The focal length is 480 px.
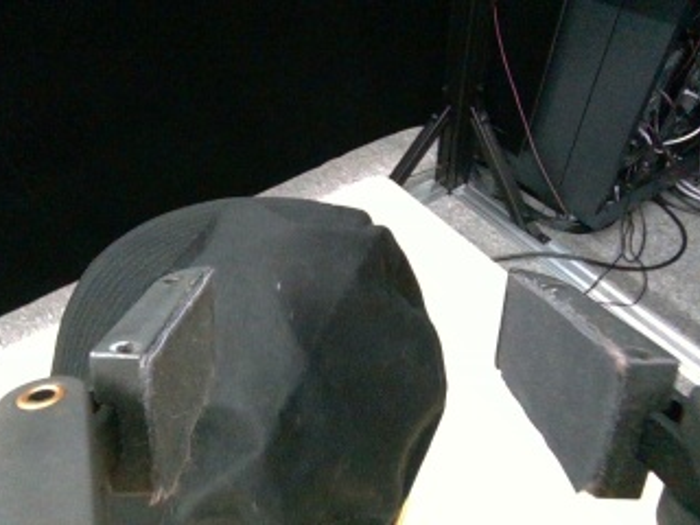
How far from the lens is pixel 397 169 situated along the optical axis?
1.507 meters

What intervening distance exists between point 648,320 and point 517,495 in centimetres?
108.3

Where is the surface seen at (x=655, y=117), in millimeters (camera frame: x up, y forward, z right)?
(392, 1346, 817)

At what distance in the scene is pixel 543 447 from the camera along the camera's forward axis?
1.278ft

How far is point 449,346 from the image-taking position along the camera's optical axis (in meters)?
0.457

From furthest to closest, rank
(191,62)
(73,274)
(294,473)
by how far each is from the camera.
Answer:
(73,274)
(191,62)
(294,473)

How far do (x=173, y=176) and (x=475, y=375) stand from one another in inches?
38.83

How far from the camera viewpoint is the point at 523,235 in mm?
1475

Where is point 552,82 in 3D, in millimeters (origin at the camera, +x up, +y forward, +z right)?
(469, 1275, 521)

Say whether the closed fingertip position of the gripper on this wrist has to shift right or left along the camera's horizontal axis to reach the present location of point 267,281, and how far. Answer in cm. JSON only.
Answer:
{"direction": "left", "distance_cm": 3.1}

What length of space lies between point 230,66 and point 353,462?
42.57 inches

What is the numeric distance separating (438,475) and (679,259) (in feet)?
4.343

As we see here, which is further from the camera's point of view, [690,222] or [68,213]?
[690,222]

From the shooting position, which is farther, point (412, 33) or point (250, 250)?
point (412, 33)

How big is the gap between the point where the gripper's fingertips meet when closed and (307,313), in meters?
0.074

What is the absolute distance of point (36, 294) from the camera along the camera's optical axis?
3.797ft

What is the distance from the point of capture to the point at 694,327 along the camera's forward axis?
1.238 m

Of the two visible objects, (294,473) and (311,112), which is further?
(311,112)

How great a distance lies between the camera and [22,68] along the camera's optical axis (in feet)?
2.778

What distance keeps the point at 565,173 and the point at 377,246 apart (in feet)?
4.336

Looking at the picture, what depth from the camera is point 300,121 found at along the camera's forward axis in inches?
50.93

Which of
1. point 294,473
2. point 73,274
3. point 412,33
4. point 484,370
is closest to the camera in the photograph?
point 294,473

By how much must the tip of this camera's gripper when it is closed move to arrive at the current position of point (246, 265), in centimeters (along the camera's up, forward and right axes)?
(0.5, 7.4, -4.1)

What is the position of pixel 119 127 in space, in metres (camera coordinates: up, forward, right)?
(0.302, 1.023, -0.518)

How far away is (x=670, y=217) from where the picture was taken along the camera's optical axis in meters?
1.495

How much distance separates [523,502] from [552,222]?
1260mm

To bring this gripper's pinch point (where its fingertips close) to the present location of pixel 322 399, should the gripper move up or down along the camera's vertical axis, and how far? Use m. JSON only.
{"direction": "down", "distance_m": 0.044}
